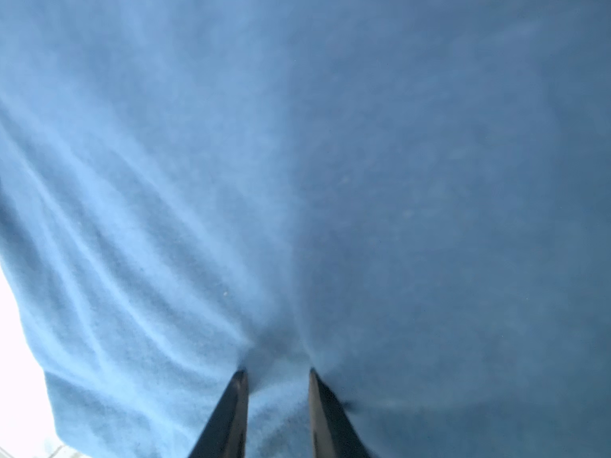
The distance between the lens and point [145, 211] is 7.8 centimetres.
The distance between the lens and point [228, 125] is 6.3 centimetres.
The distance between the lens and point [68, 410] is 14.1 centimetres.
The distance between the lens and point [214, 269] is 8.7 centimetres.
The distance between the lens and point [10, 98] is 7.6 centimetres.
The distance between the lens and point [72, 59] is 6.6 centimetres.
